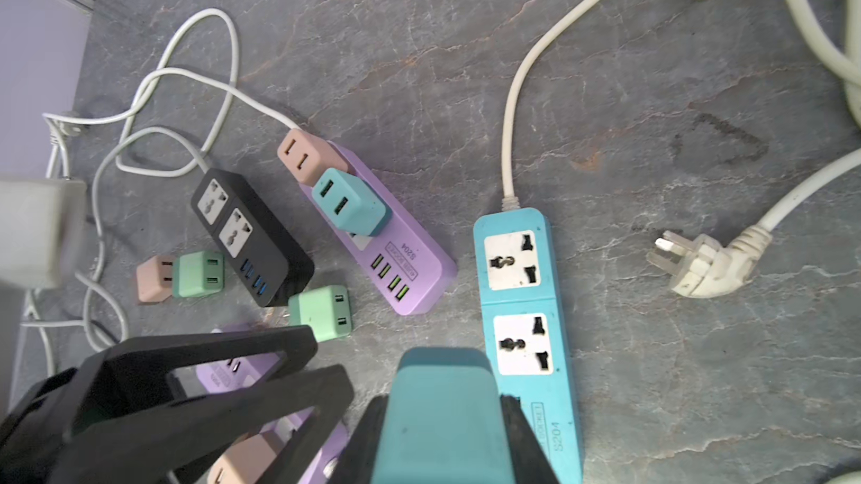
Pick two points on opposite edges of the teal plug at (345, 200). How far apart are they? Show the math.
True span ≈ 5.5 cm
Edges: (321, 176), (378, 232)
Span in pixels = sqrt((378 - 321)^2 + (232 - 176)^2) = 80 px
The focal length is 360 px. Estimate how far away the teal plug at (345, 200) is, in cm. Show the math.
Depth = focal length * true span / span in pixels = 360 * 5.5 / 80 = 24.8 cm
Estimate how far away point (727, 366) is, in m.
0.207
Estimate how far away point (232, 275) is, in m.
0.382
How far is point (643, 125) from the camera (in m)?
0.243
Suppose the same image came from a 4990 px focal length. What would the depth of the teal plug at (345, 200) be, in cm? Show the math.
Depth = focal length * true span / span in pixels = 4990 * 5.5 / 80 = 343.1 cm
